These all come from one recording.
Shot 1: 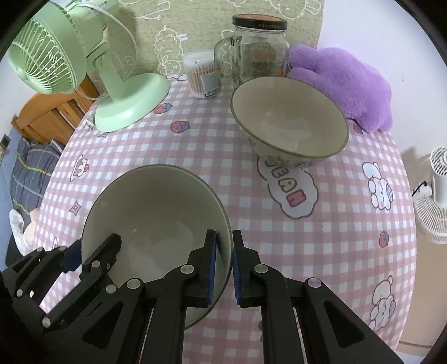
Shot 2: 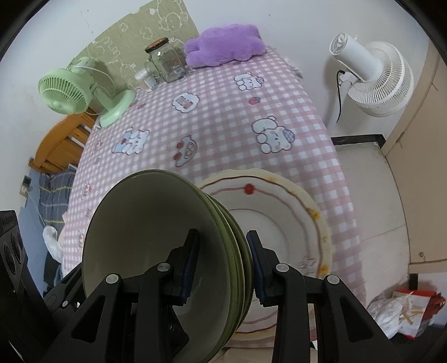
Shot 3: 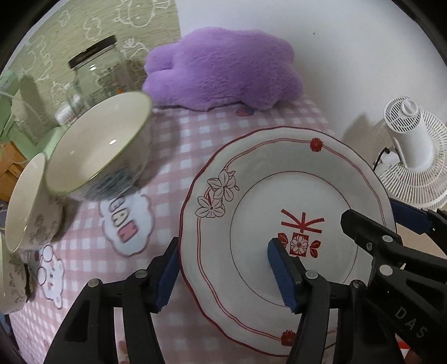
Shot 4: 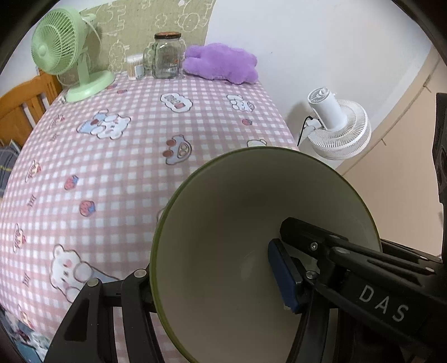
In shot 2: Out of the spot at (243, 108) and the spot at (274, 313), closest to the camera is the spot at (274, 313).
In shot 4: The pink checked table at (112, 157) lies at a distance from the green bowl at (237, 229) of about 248 mm.
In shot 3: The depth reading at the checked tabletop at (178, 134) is 192 mm.
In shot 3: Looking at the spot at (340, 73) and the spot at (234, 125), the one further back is the spot at (340, 73).
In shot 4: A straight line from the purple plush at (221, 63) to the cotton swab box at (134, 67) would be 244 mm long.
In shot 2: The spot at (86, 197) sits 364 mm from the camera.
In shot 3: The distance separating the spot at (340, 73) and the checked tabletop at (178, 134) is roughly 355 mm.
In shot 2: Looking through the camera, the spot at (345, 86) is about 365 mm away.
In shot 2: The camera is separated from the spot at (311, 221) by 159 mm.
